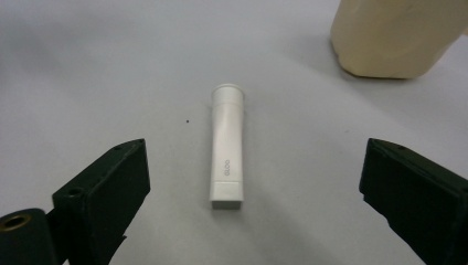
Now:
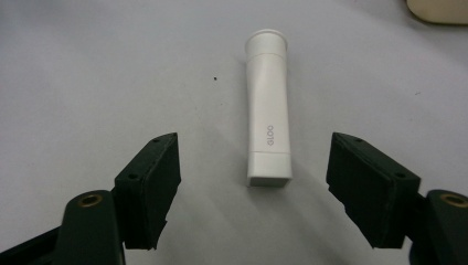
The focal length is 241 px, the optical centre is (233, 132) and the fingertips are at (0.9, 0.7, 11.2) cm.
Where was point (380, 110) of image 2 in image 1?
[317, 146]
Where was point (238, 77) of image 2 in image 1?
[207, 120]
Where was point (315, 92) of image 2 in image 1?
[268, 131]
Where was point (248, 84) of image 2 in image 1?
[212, 127]
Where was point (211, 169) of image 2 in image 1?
[182, 196]
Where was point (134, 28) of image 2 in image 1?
[119, 77]
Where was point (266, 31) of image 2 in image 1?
[227, 85]
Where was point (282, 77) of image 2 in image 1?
[238, 122]
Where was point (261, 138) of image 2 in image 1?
[220, 170]
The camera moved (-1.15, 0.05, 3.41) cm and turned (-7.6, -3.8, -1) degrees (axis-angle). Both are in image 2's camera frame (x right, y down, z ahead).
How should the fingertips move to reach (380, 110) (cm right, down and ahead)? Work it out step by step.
Match in image 1: (317, 146)
Lens distortion: small
Without the rotation = (317, 146) rotated by (7.6, 3.8, 1) degrees = (335, 116)
Parallax in x = 335 - 380 = -45 px
Pixels from centre = 335 - 233 = 102 px
Depth = (focal length * move right - pixels from centre * move ahead) / parallax = (241 * (-1.15) - 102 * 3.41) / (-45) = (-277.15 - 347.82) / (-45) = -624.97 / (-45) = 13.9 cm
Right of the camera = (x - centre x) * depth / focal length = (380 - 233) * 13.9 / 241 = 8.5 cm
Down from the camera = (y - centre y) * depth / focal length = (110 - 132) * 13.9 / 241 = -1.3 cm
From the fingertips = (right, down, depth) - fingertips = (8.5, -1.3, 13.9) - (0.9, 0.7, 11.2) = (7.6, -2.0, 2.7) cm
Is that point where the fingertips would close? no
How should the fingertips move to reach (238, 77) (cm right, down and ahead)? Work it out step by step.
Match in image 1: (207, 120)
Lens distortion: small
Without the rotation = (207, 120) rotated by (7.6, 3.8, 1) degrees = (223, 87)
Parallax in x = 223 - 238 = -15 px
Pixels from centre = 223 - 233 = -10 px
Depth = (focal length * move right - pixels from centre * move ahead) / parallax = (241 * (-1.15) - (-10) * 3.41) / (-15) = (-277.15 - (-34.1)) / (-15) = -243.05 / (-15) = 16.2 cm
Right of the camera = (x - centre x) * depth / focal length = (238 - 233) * 16.2 / 241 = 0.3 cm
Down from the camera = (y - centre y) * depth / focal length = (77 - 132) * 16.2 / 241 = -3.7 cm
From the fingertips = (right, down, depth) - fingertips = (0.3, -3.7, 16.2) - (0.9, 0.7, 11.2) = (-0.6, -4.4, 5.0) cm
Is that point where the fingertips would close? no
